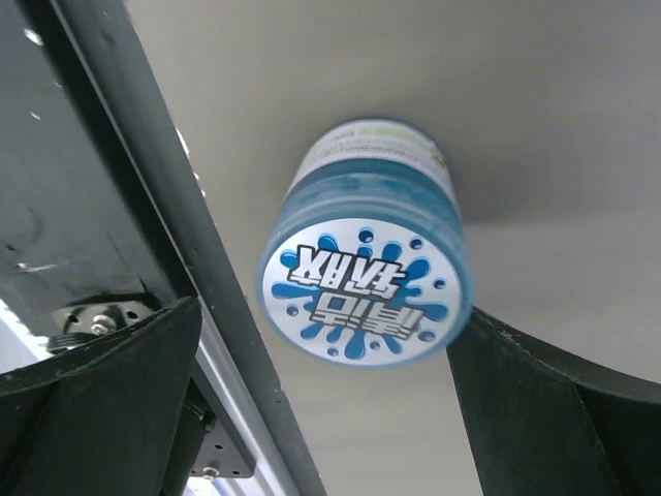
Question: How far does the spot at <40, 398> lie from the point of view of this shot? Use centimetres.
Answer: Roughly 6.6 centimetres from the viewpoint.

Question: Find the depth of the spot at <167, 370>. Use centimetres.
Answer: Close to 11.8 centimetres.

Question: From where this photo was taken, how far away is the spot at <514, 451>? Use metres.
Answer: Estimated at 0.093 metres.

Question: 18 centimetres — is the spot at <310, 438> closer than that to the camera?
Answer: No.

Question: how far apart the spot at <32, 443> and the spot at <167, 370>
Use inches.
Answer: roughly 2.1 inches

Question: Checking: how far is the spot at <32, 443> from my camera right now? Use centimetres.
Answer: Roughly 6.4 centimetres from the viewpoint.

